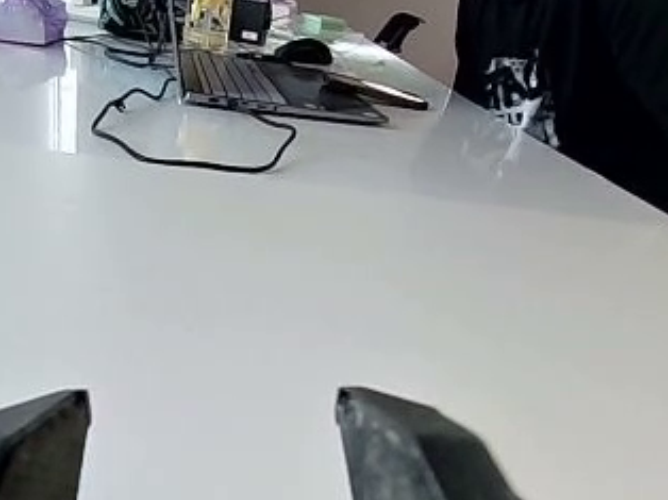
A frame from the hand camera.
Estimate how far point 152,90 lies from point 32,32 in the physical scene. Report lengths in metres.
0.226 m.

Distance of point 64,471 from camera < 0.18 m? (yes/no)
Yes.

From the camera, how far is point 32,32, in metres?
0.776 m.

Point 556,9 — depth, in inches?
34.5 in.

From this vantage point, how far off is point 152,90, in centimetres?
66.5 cm.

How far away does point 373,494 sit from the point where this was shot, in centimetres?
8.2 cm.

